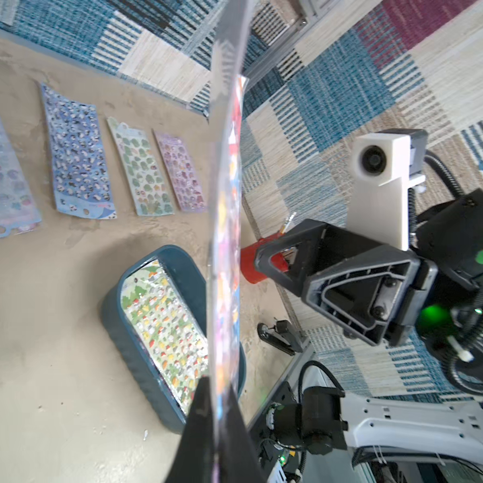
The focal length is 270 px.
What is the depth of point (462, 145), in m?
0.56
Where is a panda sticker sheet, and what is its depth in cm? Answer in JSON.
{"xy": [79, 168], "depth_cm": 43.7}
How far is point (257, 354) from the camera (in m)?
0.58
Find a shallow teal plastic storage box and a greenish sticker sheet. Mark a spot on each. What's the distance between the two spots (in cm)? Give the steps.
Shallow teal plastic storage box: at (181, 269), depth ≈ 47.7 cm
Greenish sticker sheet: at (151, 195), depth ≈ 53.2 cm
Gap in the image plane ≈ 14.4 cm
Depth gap = 53.2 - 47.7 = 5.5 cm
Total distance = √(gap in the image plane² + depth gap²) = √(14.4² + 5.5²) = 15.4 cm
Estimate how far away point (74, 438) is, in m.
0.30
